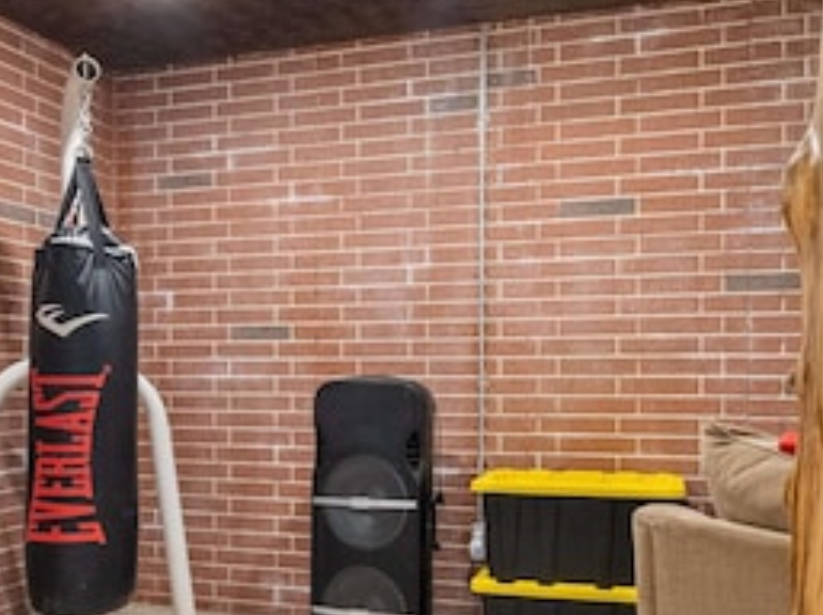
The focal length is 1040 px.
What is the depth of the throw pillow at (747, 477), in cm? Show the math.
Endpoints: (748, 426), (748, 526)
Real size ≈ 21.7 cm
Apparent size = 526 - 426 = 100 px
Depth = focal length * real size / apparent size = 1040 * 21.7 / 100 = 225.7 cm
